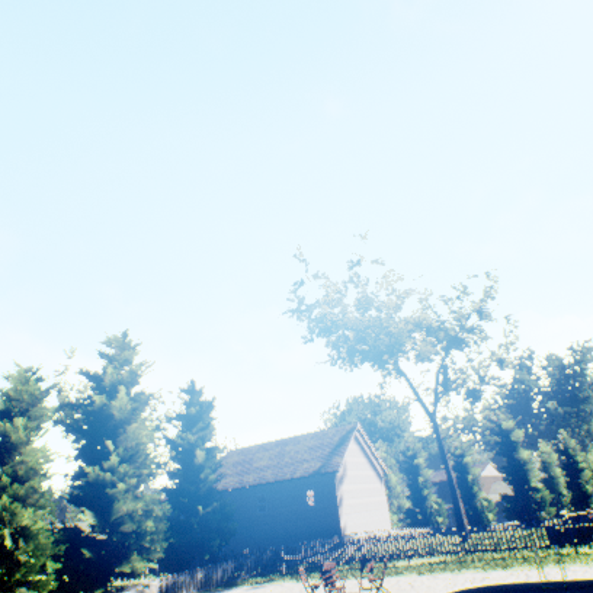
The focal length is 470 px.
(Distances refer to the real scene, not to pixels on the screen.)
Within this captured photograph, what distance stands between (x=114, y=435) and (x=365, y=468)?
26.2 meters

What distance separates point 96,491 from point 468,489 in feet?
132

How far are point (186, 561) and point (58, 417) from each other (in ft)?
88.3

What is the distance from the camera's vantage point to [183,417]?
102 ft

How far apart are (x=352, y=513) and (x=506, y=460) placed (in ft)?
68.3

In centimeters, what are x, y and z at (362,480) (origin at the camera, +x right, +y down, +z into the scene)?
(614, 1721, 4236)

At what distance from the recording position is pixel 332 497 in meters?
37.8

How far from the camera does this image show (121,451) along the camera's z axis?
77.2ft

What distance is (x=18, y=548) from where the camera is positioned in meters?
18.2

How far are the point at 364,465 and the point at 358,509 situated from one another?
449cm

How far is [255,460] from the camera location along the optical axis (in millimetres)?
46333

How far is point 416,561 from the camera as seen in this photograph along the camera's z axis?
79.5 ft

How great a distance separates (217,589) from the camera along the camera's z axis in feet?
78.3

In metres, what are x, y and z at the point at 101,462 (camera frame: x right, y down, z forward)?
(-10.19, 8.86, 24.48)

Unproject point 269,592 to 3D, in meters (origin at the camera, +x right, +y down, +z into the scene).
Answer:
(-1.15, 13.10, 20.19)

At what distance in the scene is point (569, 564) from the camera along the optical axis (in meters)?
17.5

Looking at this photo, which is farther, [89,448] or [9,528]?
[89,448]

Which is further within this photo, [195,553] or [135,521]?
[195,553]

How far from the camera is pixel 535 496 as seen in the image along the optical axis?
1814 inches

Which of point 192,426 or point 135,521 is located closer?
point 135,521

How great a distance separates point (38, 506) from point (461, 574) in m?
18.0

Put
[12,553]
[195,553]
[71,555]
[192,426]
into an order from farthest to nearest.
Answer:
1. [192,426]
2. [195,553]
3. [71,555]
4. [12,553]

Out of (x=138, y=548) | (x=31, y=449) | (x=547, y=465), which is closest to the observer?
(x=31, y=449)
